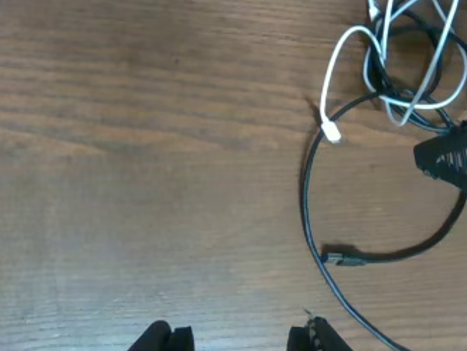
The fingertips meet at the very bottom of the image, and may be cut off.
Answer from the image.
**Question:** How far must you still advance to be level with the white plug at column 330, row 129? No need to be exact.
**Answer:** 29 cm.

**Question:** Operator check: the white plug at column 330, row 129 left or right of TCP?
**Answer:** Right.

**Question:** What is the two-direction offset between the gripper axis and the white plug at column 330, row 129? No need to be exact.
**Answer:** Right by 7 cm / down by 5 cm.

